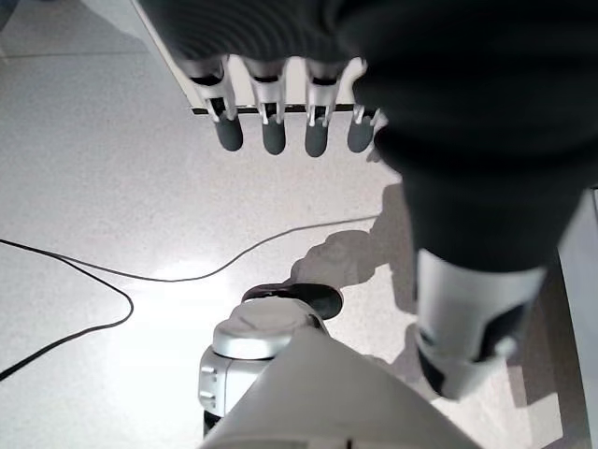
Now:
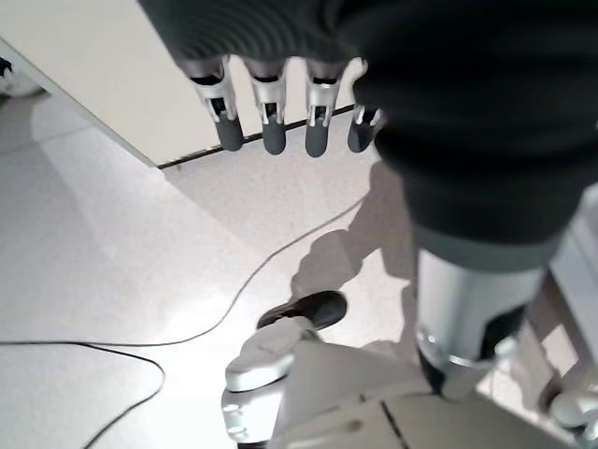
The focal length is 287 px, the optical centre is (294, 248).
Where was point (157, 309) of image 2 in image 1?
[150, 250]
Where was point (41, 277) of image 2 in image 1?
[48, 185]
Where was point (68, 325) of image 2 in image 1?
[60, 239]
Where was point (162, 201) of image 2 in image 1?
[187, 145]
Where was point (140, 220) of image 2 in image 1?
[160, 157]
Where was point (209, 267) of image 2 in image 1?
[214, 225]
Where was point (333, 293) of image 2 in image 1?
[330, 289]
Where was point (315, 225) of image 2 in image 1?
[332, 215]
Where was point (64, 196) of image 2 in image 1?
[94, 113]
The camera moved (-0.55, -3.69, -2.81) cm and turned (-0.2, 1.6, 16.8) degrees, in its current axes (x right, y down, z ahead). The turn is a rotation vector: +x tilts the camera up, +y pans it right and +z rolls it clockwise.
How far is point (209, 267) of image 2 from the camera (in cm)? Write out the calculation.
Match in image 1: (214, 225)
Lens distortion: small
Corrected for the turn = (214, 225) rotated by (0.2, -1.6, -16.8) degrees = (202, 249)
Shift in y = 249 - 267 = -18 px
Pixels from centre = 249 - 248 = 1 px
Depth = (focal length * move down - pixels from centre * move ahead) / shift = (287 * (-3.69) - 1 * (-2.81)) / (-18) = (-1059.03 - (-2.81)) / (-18) = -1056.22 / (-18) = 58.7 cm
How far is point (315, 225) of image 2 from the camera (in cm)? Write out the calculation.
Match in image 1: (332, 215)
Lens distortion: small
Corrected for the turn = (332, 215) rotated by (0.2, -1.6, -16.8) degrees = (313, 206)
Shift in y = 206 - 225 = -19 px
Pixels from centre = 206 - 248 = -42 px
Depth = (focal length * move down - pixels from centre * move ahead) / shift = (287 * (-3.69) - (-42) * (-2.81)) / (-19) = (-1059.03 - 118.02) / (-19) = -1177.05 / (-19) = 61.9 cm
